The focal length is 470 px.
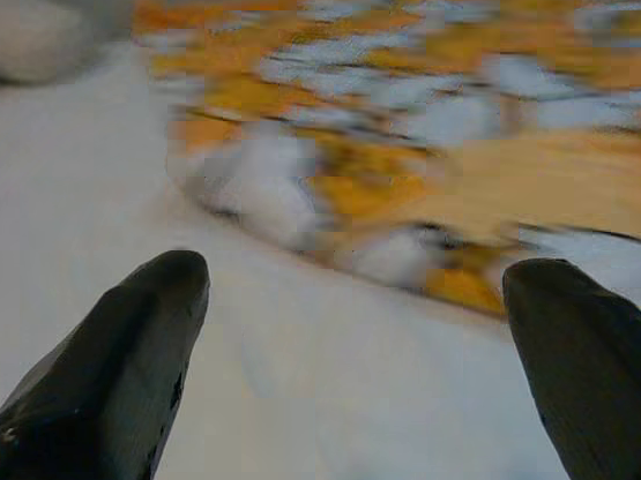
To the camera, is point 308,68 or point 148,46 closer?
point 308,68

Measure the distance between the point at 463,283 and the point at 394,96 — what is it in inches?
12.20

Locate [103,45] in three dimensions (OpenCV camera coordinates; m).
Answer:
(-0.405, -0.363, 0.861)

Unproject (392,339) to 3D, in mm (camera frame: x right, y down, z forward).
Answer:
(46, 64, 301)

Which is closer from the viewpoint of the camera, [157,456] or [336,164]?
[157,456]

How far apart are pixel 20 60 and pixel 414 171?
809 mm

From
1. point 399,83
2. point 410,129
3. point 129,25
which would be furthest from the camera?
point 129,25

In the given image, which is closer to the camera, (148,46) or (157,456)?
(157,456)

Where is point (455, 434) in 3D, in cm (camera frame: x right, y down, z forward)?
(7.1, 10.3, 24.8)

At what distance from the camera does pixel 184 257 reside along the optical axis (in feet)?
0.32

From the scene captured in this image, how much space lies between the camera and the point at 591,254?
0.29m

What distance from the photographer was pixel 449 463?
23.8 centimetres

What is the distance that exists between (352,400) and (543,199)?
7.74 inches

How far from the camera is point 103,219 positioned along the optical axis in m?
0.46

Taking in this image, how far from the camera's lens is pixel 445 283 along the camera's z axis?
0.31 metres

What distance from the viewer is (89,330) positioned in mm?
67

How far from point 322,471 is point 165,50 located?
2.638ft

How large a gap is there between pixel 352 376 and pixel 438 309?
0.241 ft

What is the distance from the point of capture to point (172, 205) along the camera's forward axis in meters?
0.46

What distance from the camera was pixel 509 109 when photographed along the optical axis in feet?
1.55

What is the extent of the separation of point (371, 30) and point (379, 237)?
0.55 m

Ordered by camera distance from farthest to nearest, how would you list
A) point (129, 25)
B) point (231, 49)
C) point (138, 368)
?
point (129, 25) → point (231, 49) → point (138, 368)

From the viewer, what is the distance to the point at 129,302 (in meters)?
0.07
